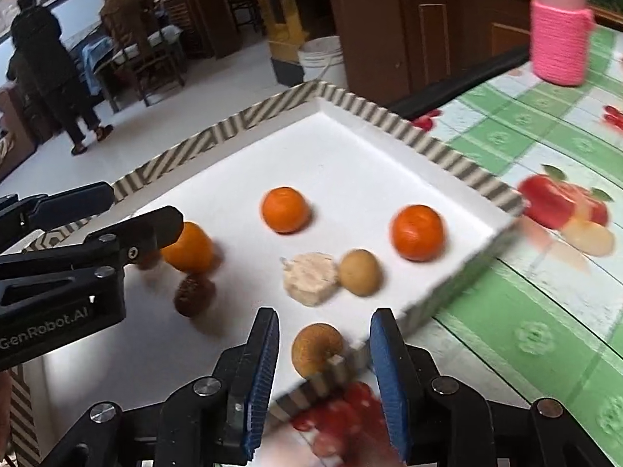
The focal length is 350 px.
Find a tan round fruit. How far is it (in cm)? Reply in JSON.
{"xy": [358, 272], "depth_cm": 18.5}
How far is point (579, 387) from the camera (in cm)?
13.4
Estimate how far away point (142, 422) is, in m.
0.067
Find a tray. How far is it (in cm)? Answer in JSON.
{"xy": [358, 163], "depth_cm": 27.1}
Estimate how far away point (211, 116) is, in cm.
220.5
